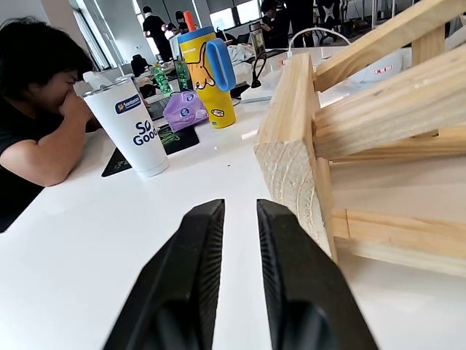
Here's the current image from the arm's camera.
In the camera view, which way is the white tumbler at (117, 106) from the yellow bottle at (204, 51): left or right?
left
Suppose the fingers open to 20 centimetres. Is the white tumbler at (117, 106) narrow enough to slip between them? Reply YES or NO.
YES
For the yellow bottle at (204, 51) to reach the white tumbler at (117, 106), which vertical direction in the image does it need to move?
down
